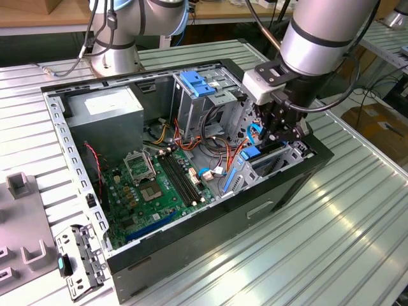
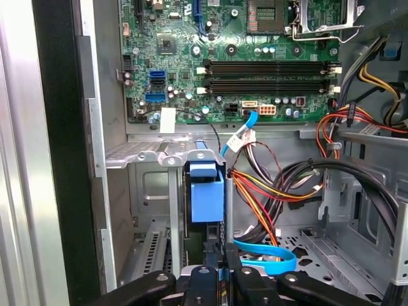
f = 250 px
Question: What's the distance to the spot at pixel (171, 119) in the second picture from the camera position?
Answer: about 23.2 cm

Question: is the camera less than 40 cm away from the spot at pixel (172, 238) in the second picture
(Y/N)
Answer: Y

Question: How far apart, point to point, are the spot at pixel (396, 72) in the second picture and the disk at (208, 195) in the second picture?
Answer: about 30.3 cm

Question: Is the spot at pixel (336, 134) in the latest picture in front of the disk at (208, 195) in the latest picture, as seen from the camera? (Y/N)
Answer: N

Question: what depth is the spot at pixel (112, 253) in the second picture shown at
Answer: about 15.4 cm

